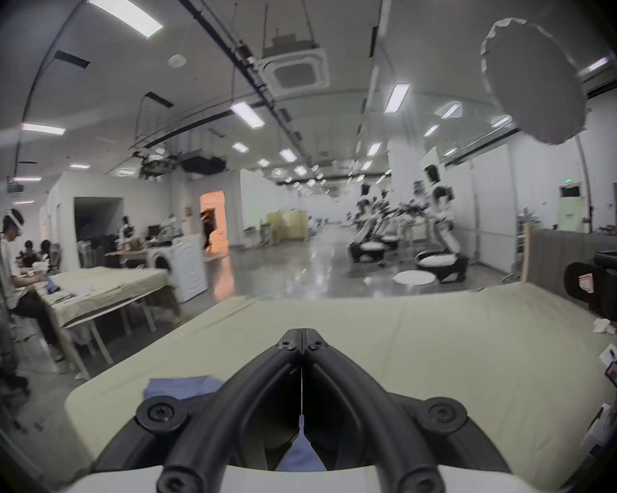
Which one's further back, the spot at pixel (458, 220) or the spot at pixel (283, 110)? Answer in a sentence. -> The spot at pixel (283, 110) is farther.
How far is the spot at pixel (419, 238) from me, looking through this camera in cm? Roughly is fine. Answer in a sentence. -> The camera is 501 cm from the spot at pixel (419, 238).
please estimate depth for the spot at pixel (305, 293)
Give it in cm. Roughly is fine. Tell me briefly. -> Estimated at 255 cm.
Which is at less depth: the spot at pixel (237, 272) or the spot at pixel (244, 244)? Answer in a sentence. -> It's the spot at pixel (237, 272).
